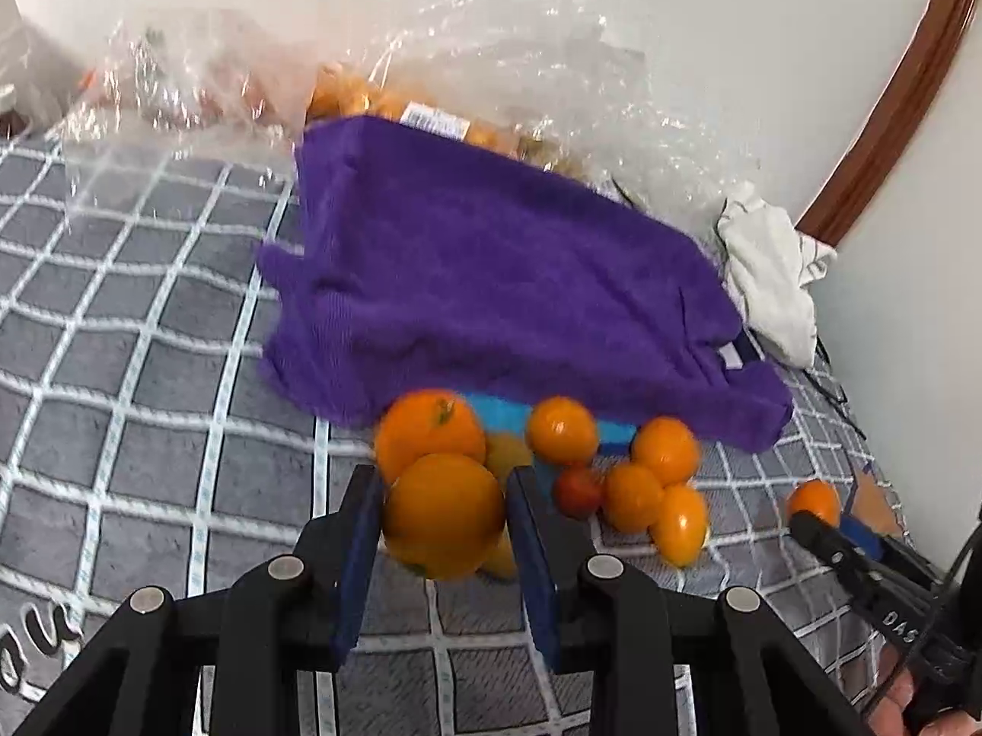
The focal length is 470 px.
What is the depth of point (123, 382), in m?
0.158
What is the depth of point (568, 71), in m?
0.399
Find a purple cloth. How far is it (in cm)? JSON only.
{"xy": [448, 262], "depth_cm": 27.9}
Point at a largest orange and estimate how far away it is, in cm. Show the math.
Pixel: (432, 421)
Edges: (374, 444), (478, 420)
Size in the image = sqrt((478 - 374)**2 + (444 - 420)**2) = 107 px
True size ~ 3.9 cm
Depth = focal length * true size / size in the image = 470 * 3.9 / 107 = 17.1 cm
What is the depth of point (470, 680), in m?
0.136
